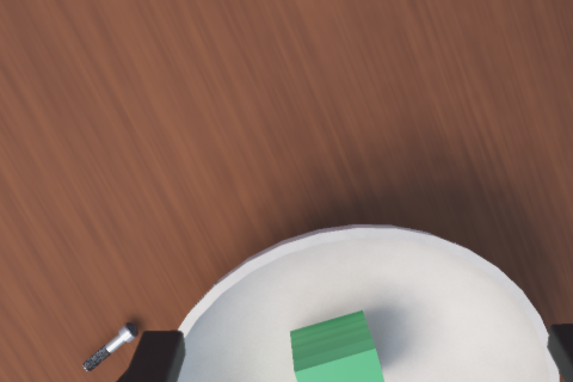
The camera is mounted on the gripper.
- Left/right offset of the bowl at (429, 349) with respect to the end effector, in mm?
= 27 to the right
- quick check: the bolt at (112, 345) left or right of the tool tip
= left
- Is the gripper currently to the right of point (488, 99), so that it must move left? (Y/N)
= N
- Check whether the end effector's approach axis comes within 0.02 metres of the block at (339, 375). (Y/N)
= N
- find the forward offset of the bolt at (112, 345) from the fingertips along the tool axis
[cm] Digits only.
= 5.3
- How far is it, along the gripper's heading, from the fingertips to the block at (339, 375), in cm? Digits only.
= 3.5
